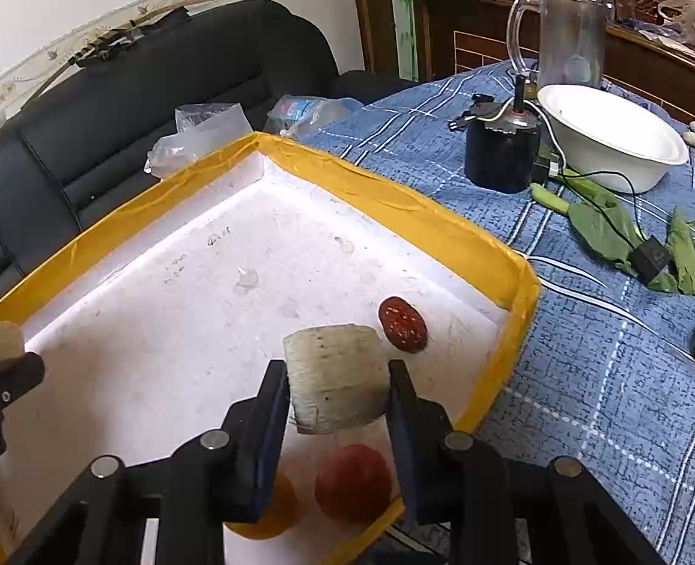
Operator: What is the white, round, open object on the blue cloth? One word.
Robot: Bowl
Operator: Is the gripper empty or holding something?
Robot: The gripper is holding a pale, blocky piece.
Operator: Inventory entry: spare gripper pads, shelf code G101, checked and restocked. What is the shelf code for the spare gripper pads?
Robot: The shelf code is G101.
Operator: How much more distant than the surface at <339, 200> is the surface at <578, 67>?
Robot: 5.3 centimeters
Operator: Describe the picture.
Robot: A black gripper holds a pale, blocky piece over a white tray with yellow edges, beside a table covered with a blue patterned cloth.
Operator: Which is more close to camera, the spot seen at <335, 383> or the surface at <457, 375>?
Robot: The spot seen at <335, 383>
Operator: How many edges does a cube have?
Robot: A cube has twelve edges.
